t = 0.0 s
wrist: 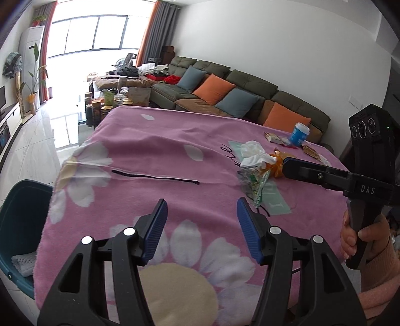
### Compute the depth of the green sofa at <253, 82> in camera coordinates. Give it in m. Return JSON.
{"result_m": 1.60}

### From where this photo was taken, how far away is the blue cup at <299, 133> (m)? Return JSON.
{"result_m": 0.44}

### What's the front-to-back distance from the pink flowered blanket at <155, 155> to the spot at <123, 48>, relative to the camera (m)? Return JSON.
{"result_m": 2.96}

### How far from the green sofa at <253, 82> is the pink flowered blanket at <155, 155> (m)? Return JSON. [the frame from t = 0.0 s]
{"result_m": 1.79}

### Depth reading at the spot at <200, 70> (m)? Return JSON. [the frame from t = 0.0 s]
{"result_m": 2.07}

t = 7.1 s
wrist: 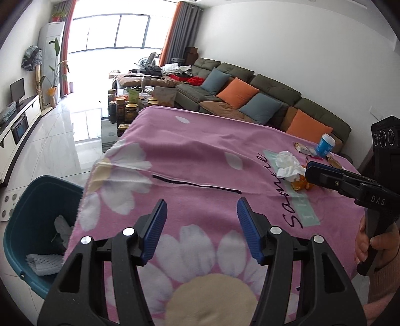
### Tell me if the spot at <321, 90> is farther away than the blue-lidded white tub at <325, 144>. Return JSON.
{"result": true}

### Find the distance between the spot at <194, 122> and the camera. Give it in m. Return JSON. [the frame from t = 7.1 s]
{"result_m": 0.34}

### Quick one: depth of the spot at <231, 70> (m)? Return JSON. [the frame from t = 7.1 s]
{"result_m": 1.99}

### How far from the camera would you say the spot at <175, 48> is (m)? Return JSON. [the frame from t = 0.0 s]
{"result_m": 2.75}

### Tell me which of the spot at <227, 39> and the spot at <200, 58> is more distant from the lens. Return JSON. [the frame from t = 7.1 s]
{"result": "spot at <200, 58>"}

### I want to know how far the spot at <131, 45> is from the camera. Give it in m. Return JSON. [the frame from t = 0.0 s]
{"result_m": 3.27}

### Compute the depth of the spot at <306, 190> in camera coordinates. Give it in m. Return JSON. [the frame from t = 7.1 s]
{"result_m": 0.24}

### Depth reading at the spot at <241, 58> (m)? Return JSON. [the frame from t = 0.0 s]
{"result_m": 1.78}

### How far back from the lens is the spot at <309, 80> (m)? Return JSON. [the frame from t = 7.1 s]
{"result_m": 1.28}

